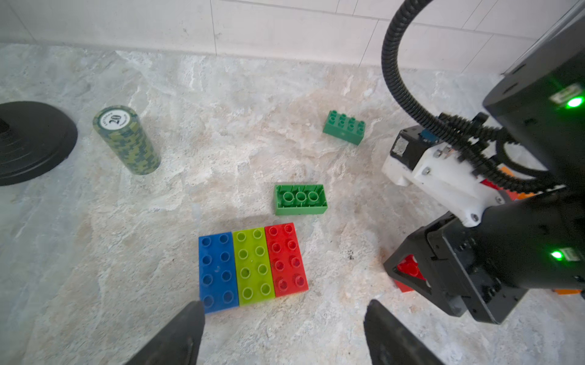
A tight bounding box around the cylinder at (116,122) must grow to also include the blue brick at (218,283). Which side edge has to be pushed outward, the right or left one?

right

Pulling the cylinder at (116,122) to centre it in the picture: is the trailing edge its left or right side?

left

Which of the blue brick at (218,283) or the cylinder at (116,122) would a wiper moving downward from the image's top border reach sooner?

the cylinder

